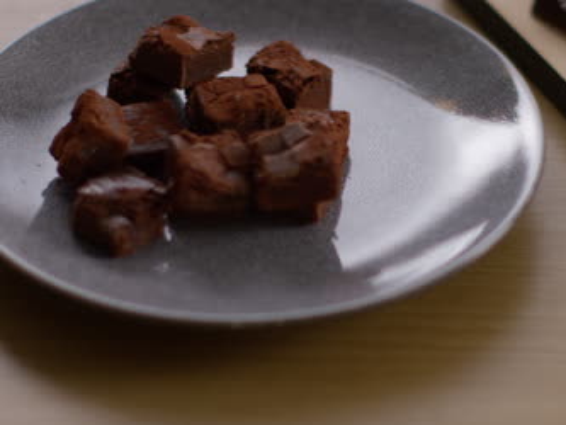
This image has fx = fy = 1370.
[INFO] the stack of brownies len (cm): 10.8
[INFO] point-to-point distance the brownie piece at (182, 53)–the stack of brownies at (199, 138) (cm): 4.1
